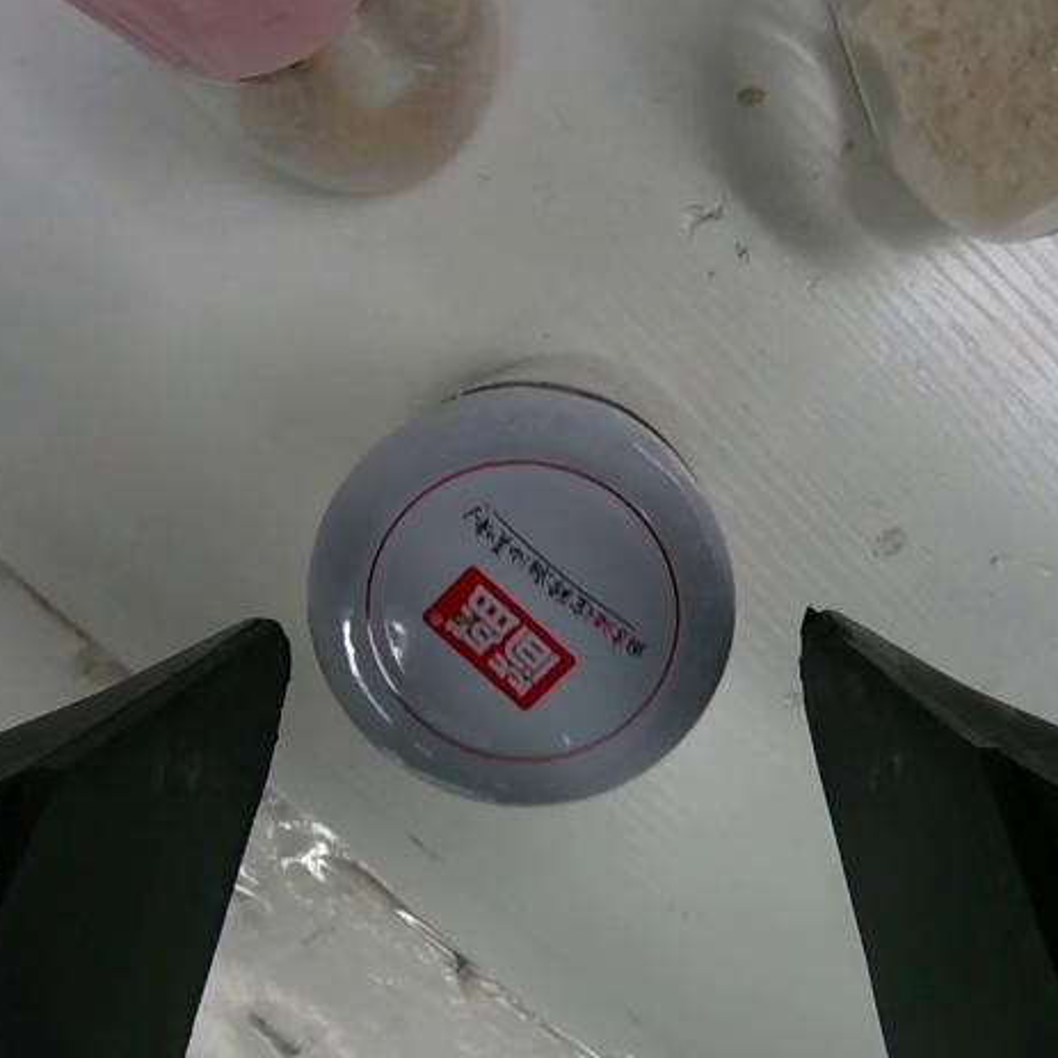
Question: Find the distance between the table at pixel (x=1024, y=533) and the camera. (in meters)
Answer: 0.219 m

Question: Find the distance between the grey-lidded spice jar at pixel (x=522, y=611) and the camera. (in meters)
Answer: 0.127 m

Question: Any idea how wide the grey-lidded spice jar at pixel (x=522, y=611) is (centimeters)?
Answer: 6.1 cm

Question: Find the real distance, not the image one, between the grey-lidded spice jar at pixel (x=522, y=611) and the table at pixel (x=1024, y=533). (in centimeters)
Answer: 14.9 cm

